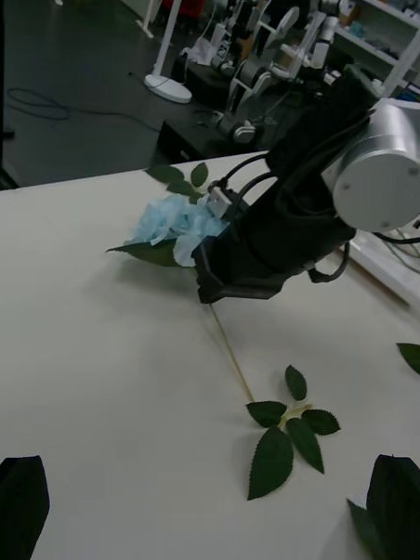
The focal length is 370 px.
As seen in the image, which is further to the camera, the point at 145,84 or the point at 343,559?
the point at 145,84

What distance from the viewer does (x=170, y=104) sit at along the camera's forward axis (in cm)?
325.3

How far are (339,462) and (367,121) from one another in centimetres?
33.6

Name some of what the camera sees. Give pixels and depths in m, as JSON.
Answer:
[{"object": "blue flower", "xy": [175, 228], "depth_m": 0.435}]

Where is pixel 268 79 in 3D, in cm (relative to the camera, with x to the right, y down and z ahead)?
(35.5, -123.0, 224.1)

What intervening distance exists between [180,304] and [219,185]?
6.12 inches

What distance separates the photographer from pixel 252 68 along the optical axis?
2201 millimetres

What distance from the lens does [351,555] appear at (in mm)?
320

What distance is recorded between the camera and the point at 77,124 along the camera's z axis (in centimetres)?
232.5

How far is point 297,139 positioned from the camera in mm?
292

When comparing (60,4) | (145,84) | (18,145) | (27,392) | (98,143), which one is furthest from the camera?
(60,4)

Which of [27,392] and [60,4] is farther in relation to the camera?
[60,4]

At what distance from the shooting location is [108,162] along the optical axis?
7.062 feet

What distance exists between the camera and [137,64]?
3.681 metres

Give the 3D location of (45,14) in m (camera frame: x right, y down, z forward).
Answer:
(-1.649, -2.676, 3.679)

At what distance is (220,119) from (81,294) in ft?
7.849

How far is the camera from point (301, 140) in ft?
0.950

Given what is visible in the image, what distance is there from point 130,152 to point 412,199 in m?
2.315
